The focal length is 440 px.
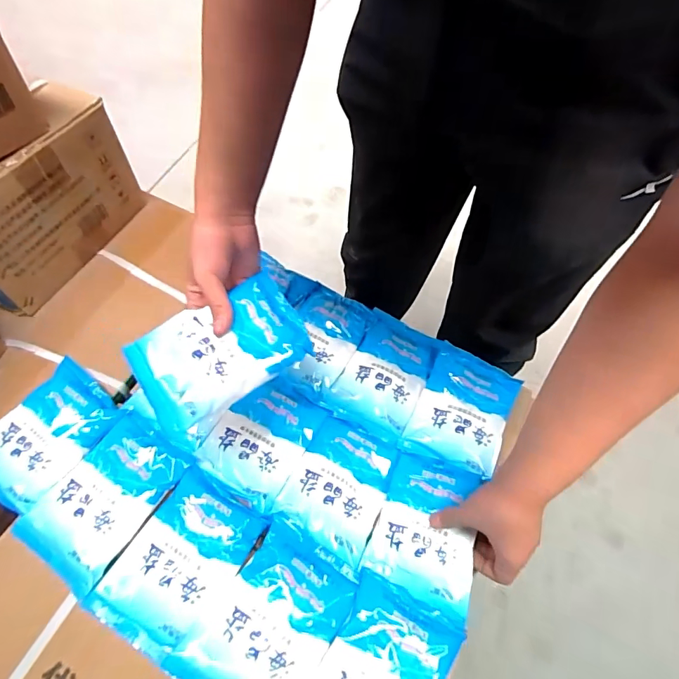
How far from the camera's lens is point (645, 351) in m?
0.315

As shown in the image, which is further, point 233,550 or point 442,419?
point 442,419

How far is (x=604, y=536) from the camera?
3.280ft

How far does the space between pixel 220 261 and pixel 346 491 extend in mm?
290

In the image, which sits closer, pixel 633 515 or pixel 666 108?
pixel 666 108

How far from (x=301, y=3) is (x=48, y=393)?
506mm

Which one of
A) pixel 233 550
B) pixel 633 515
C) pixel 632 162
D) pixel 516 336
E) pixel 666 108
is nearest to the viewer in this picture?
pixel 666 108

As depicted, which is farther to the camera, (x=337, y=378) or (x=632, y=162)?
(x=337, y=378)

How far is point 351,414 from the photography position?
0.566 m

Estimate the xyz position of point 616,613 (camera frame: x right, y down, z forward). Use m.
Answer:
(0.581, 0.575, 0.927)

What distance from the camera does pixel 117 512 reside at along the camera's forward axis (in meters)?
0.479

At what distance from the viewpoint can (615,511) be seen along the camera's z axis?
1.026 metres

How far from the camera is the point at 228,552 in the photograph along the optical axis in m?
0.459

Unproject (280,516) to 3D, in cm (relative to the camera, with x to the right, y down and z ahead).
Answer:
(-6.6, 19.6, 49.0)

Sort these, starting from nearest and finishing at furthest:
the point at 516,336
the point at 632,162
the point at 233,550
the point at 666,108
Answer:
the point at 666,108 < the point at 632,162 < the point at 233,550 < the point at 516,336

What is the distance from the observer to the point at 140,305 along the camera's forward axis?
70.2 cm

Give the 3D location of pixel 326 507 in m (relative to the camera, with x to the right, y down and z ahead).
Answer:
(-0.015, 0.189, 0.496)

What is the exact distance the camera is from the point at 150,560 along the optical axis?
1.512ft

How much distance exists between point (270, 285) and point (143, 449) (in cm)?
24.6

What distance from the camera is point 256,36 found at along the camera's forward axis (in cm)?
38.9

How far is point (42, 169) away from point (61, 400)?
289 mm

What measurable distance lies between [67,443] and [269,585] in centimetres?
28.6

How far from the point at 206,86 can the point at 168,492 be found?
16.57 inches
